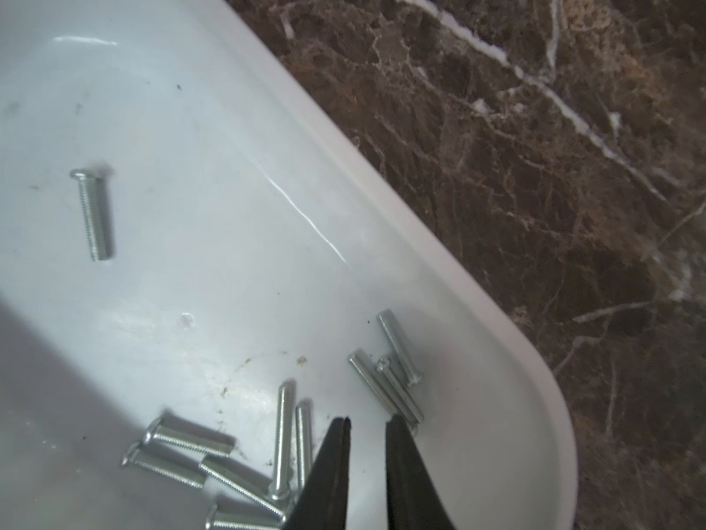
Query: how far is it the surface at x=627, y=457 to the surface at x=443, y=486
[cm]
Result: The distance is about 9.7 cm.
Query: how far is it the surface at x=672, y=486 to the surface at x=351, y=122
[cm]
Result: The distance is about 23.8 cm.
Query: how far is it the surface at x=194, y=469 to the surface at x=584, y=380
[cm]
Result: The distance is about 18.5 cm.
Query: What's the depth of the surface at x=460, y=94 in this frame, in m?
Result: Somewhere near 0.139 m.
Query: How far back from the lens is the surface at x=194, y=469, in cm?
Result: The depth is 12.6 cm.
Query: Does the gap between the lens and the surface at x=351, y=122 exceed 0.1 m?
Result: Yes.
